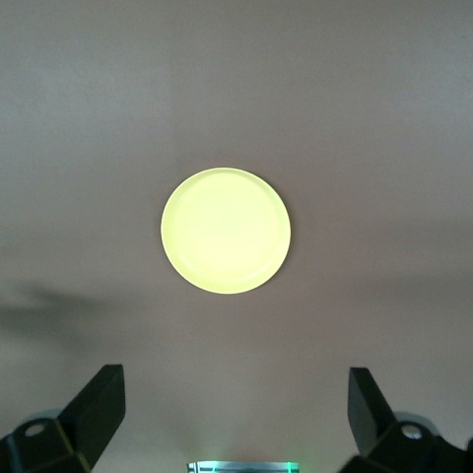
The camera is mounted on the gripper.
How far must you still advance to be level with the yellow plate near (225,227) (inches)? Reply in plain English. The approach depth from the fingertips to the yellow plate near (225,227) is about 15.8 inches.
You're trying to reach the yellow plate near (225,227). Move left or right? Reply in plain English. With respect to the fingers, the yellow plate near (225,227) is located on the left.
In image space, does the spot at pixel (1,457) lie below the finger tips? Yes.
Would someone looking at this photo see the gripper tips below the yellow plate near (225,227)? Yes.
